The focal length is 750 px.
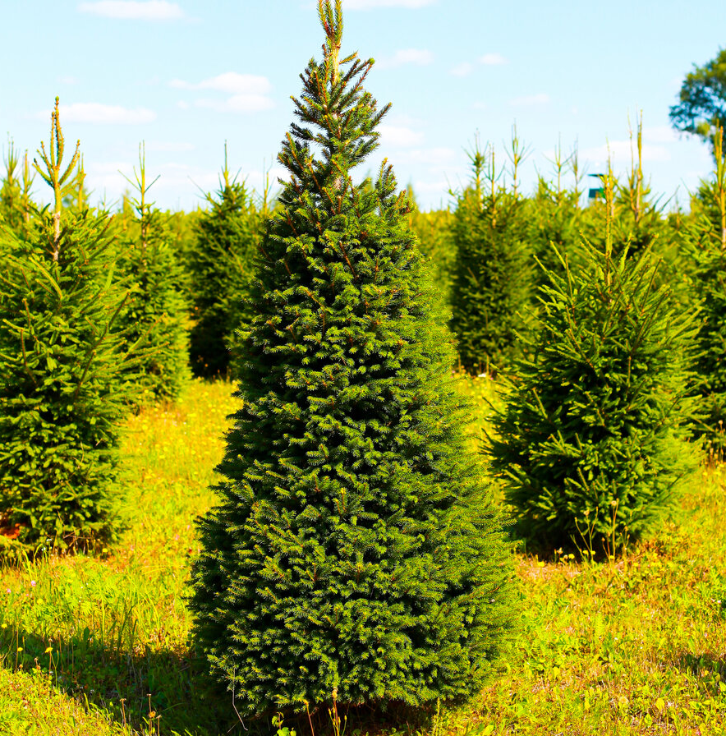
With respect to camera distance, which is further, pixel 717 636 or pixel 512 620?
pixel 717 636

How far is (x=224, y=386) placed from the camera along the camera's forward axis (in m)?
14.6

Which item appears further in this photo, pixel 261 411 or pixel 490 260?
pixel 490 260

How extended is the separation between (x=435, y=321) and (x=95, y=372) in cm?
400

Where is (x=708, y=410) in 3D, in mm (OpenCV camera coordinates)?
(4268, 522, 9337)

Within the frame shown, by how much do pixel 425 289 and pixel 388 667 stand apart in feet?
6.05

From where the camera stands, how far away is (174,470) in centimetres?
920

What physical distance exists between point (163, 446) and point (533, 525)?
5339 mm

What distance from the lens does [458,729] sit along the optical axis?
13.4 feet

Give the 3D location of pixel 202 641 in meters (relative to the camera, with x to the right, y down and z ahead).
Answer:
(-0.82, 1.39, 3.83)

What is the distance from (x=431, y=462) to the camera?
3.70 meters

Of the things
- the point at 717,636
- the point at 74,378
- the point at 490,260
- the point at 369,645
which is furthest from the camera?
the point at 490,260

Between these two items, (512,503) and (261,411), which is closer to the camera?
(261,411)

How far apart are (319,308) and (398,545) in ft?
3.89

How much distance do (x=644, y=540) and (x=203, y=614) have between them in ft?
14.5

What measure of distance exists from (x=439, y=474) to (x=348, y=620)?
85 centimetres

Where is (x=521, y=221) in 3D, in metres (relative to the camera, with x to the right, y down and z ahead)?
(3.19, -2.95, 15.12)

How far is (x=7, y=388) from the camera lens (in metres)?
6.84

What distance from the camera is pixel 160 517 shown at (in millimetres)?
7778

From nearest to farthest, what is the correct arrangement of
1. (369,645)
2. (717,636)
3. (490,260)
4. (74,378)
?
(369,645), (717,636), (74,378), (490,260)

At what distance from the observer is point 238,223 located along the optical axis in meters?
15.9

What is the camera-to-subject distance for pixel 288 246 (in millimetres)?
3773

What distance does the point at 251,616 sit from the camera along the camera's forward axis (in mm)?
3493
